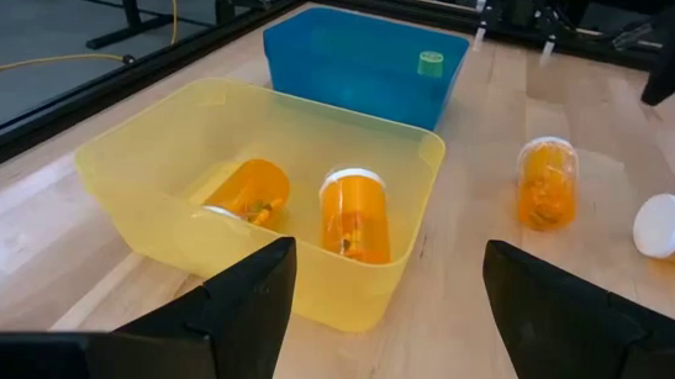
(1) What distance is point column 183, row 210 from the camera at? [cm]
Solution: 20.3cm
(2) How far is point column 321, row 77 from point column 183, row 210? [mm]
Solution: 224mm
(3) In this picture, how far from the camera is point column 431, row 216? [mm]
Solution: 301mm
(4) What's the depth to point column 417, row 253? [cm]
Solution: 27.0cm
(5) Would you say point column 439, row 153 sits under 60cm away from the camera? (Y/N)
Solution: Y
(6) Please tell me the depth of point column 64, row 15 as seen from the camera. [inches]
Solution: 124.0in
